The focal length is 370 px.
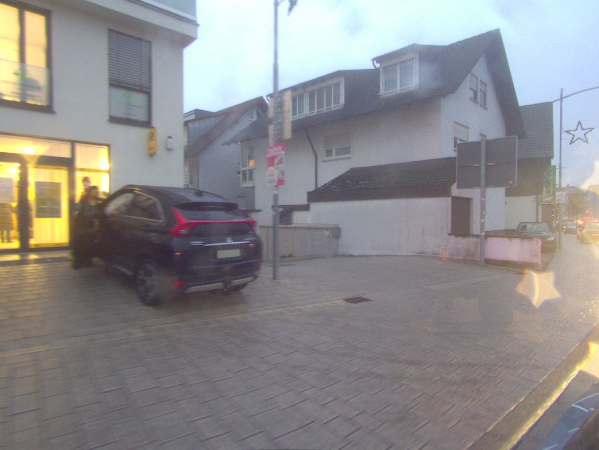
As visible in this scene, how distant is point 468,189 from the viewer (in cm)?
1474

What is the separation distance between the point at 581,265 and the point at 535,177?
19.8 meters

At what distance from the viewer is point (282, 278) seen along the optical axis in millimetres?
7953

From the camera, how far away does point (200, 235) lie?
514 cm

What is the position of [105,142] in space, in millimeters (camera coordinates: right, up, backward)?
(-5283, 2158, -9894)

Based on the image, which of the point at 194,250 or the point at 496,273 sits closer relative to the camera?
the point at 194,250

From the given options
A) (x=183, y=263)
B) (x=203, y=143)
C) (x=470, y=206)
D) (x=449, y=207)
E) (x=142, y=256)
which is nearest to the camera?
(x=183, y=263)

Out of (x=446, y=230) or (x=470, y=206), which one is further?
(x=470, y=206)

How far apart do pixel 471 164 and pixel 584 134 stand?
12914 mm

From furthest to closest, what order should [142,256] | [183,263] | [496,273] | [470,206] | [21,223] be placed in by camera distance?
[470,206]
[496,273]
[21,223]
[142,256]
[183,263]

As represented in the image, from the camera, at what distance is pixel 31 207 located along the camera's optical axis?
8954mm

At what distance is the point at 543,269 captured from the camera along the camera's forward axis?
11.5 metres

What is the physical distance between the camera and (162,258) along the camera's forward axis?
4.92 metres

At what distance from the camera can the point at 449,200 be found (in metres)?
13.3

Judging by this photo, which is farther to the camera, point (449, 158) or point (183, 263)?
point (449, 158)

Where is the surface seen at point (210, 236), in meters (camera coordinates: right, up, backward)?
(-1.28, -0.17, -5.33)

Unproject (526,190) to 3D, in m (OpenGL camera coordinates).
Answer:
(18.09, 2.66, -30.29)

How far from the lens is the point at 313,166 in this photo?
2169 centimetres

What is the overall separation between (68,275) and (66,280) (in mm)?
202

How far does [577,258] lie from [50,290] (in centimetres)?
1787

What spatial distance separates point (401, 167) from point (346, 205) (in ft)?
10.6

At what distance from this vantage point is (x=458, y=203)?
1421 cm

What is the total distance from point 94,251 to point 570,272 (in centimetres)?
1241
